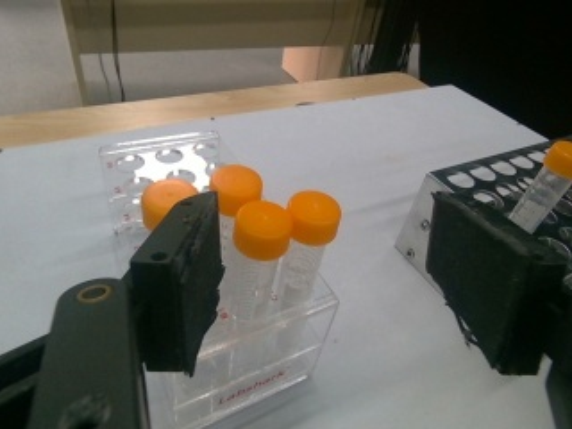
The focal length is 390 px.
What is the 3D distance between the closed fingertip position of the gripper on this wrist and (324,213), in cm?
3.2

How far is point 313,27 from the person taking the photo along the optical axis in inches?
64.76

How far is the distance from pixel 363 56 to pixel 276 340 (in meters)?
1.80

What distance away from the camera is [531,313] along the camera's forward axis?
73mm

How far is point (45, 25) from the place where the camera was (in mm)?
2480

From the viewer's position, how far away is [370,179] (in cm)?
37.8

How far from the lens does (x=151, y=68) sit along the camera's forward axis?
2099 millimetres

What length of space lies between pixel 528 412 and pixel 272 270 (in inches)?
7.38

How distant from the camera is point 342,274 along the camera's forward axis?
0.925 ft

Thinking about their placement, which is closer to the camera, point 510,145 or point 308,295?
point 308,295

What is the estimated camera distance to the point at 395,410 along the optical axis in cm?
21.2

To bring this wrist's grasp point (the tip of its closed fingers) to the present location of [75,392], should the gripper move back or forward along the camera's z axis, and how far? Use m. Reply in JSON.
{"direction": "back", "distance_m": 0.064}

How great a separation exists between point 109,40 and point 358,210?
136.2 cm

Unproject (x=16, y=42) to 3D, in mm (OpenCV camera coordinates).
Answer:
(-1569, -1007, 2227)

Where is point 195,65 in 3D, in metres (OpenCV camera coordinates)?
(-0.517, -0.856, 2.208)

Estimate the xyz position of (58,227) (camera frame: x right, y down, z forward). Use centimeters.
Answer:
(-16.6, 1.0, 27.9)

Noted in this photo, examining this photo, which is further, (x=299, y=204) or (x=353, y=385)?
(x=353, y=385)

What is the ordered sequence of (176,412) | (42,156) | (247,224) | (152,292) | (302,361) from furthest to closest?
(42,156) → (302,361) → (176,412) → (247,224) → (152,292)

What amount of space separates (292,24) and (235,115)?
1.35 meters

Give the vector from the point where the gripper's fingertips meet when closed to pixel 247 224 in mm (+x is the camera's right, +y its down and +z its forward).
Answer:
(-23, -3, 21)

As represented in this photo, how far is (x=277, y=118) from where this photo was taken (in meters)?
0.45

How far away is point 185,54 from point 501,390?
2.45 metres

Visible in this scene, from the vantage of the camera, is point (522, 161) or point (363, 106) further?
point (363, 106)

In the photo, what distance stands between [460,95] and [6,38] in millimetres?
2683

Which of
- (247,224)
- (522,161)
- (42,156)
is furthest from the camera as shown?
(42,156)

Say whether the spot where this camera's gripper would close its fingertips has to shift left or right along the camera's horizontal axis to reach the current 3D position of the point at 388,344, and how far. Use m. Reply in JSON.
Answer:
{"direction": "right", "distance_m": 0.055}

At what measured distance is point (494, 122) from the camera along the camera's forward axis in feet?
1.70
